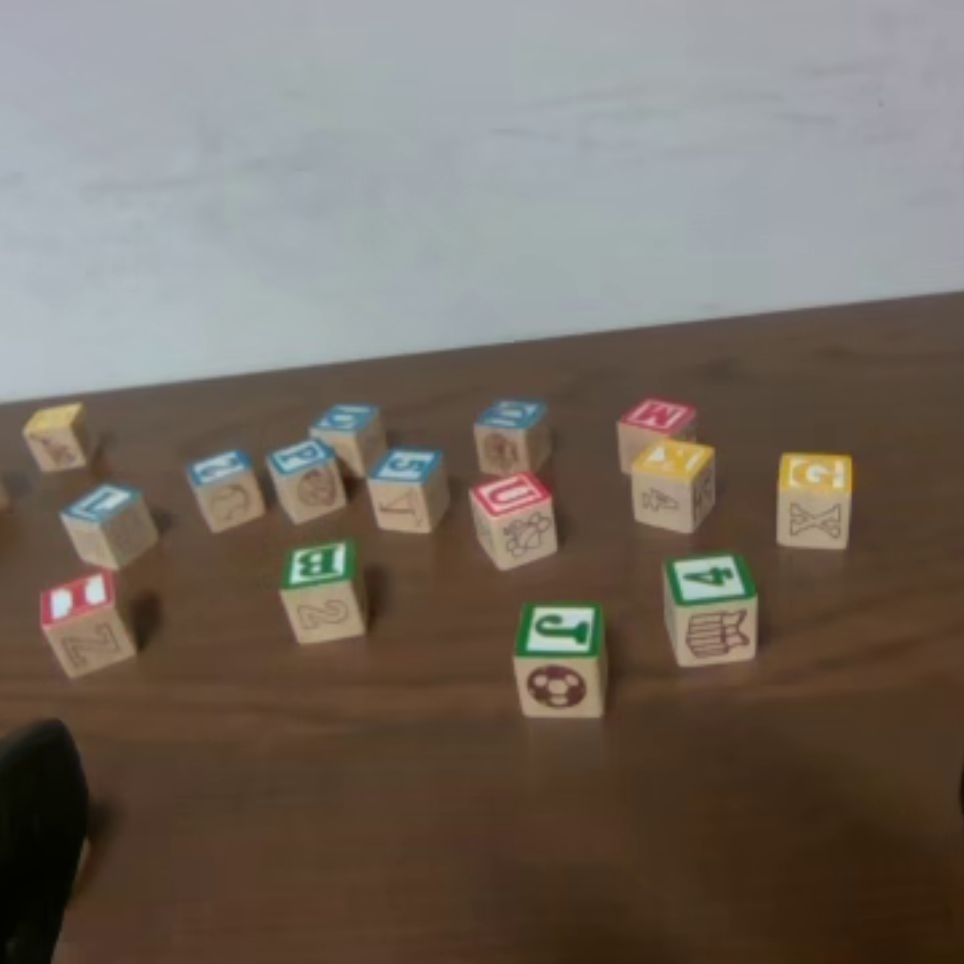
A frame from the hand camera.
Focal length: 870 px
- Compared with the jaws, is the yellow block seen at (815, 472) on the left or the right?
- right
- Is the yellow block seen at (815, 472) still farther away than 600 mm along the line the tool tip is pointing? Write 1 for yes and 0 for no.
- 0
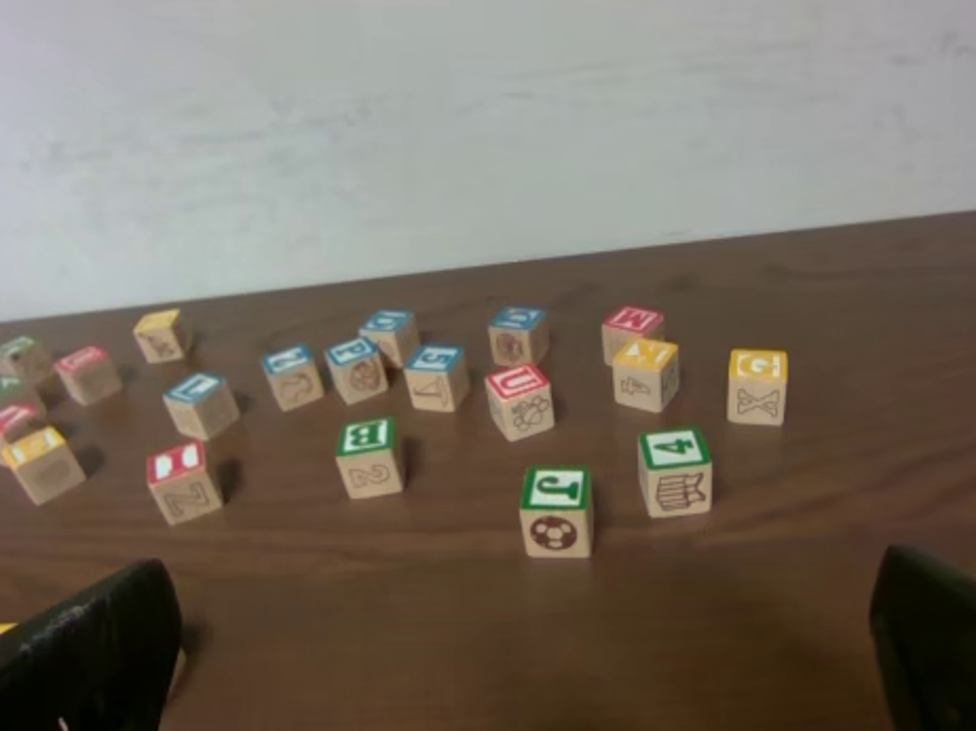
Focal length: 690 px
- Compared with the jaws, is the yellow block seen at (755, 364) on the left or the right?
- right
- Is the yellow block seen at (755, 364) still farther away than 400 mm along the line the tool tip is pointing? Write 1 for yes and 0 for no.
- 0
